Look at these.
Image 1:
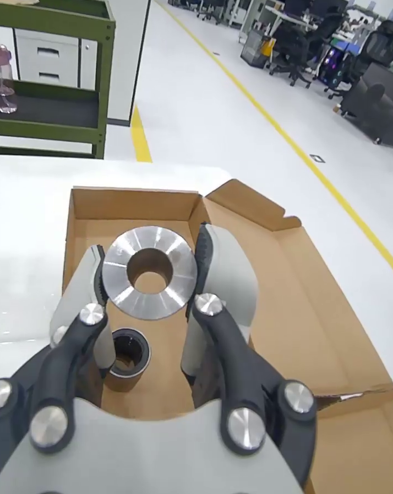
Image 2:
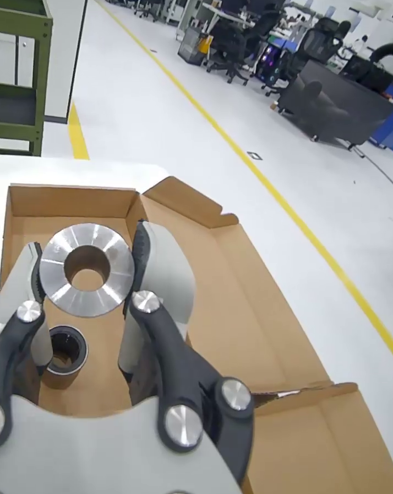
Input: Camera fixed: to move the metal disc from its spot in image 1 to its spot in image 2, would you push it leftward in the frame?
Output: yes
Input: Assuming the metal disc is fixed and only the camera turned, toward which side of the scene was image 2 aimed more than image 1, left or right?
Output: right
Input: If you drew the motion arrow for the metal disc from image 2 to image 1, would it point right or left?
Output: right
